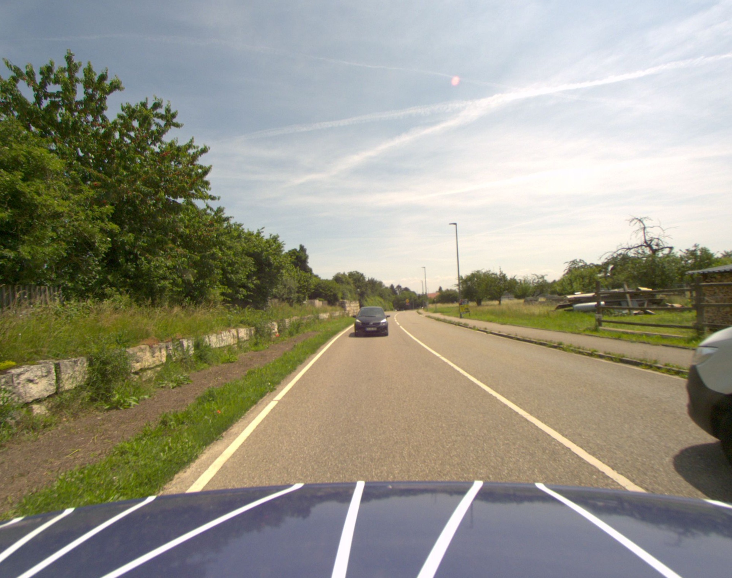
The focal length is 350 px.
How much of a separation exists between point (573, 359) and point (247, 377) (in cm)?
867

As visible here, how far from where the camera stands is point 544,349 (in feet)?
37.0

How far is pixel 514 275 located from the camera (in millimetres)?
56879

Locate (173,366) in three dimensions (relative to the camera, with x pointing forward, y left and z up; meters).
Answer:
(8.35, 4.70, -1.90)

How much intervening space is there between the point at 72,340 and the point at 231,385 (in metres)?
3.02

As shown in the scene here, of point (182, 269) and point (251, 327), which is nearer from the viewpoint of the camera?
point (182, 269)

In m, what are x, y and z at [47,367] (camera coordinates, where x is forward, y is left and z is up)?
(5.62, 5.26, -1.30)

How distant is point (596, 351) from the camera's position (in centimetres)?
966

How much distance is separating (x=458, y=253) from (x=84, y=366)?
2760cm

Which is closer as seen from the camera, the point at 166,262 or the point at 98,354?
the point at 98,354

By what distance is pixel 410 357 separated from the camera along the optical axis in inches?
425

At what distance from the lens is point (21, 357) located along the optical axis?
538 centimetres

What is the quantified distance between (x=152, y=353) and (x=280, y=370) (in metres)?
2.85

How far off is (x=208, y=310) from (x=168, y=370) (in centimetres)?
629

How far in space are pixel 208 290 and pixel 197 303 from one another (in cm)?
101

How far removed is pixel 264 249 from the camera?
19778 millimetres

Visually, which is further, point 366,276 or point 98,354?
point 366,276

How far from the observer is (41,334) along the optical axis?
599cm

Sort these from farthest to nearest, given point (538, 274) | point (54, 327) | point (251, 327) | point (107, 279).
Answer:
point (538, 274) > point (251, 327) > point (107, 279) > point (54, 327)

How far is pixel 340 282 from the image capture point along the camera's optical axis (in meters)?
58.4

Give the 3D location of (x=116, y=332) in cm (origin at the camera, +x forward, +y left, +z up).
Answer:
(795, 577, -101)

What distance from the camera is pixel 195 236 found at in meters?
14.3

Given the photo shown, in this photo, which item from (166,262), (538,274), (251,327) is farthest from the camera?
(538,274)
